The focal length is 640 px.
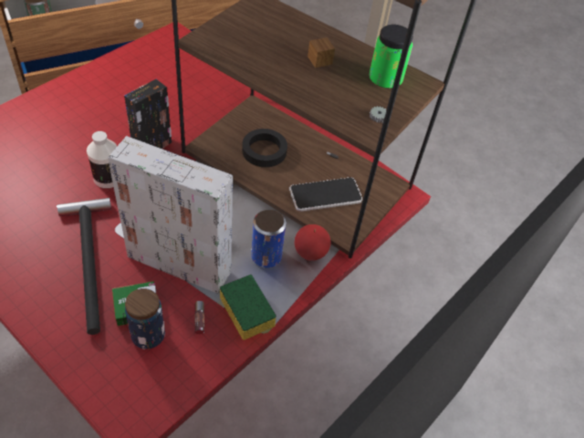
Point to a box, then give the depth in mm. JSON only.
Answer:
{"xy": [173, 213], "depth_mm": 1152}

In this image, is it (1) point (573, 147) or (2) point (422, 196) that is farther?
(1) point (573, 147)

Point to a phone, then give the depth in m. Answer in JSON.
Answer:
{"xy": [325, 193], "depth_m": 1.470}

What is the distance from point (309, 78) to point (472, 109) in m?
1.660

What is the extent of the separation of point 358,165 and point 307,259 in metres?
0.321

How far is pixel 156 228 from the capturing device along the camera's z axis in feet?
3.981

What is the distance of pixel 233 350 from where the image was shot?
1.225 meters

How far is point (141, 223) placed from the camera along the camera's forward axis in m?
1.220

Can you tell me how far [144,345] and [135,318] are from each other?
0.095 m

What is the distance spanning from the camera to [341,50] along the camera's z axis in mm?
1327

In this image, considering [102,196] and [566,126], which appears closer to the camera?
[102,196]

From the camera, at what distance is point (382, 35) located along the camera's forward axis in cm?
118.8

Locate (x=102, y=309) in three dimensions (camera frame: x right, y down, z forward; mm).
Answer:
(-374, 180, 1257)

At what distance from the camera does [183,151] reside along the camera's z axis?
5.045 ft

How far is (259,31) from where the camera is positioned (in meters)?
1.344

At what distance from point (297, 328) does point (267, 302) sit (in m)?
0.760

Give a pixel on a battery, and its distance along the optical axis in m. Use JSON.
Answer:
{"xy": [199, 318], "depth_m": 1.243}

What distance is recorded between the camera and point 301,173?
1515 millimetres

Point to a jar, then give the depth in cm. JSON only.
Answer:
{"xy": [388, 56], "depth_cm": 119.8}

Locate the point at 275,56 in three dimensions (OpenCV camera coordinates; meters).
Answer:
(-0.034, -0.332, 1.296)

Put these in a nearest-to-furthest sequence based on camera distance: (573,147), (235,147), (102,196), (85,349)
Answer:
(85,349) → (102,196) → (235,147) → (573,147)
